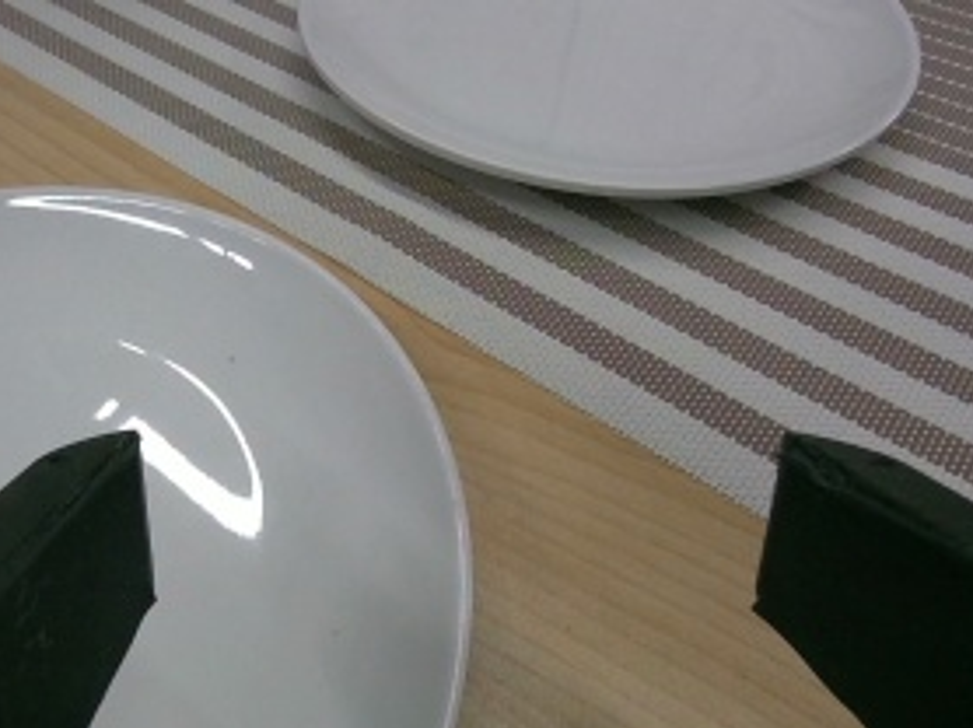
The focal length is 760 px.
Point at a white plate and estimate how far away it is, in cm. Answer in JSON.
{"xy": [614, 96], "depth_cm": 24.8}
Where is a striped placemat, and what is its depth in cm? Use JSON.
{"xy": [880, 306], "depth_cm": 19.8}
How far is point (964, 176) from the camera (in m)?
0.229
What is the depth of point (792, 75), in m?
0.249
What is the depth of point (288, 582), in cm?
14.7
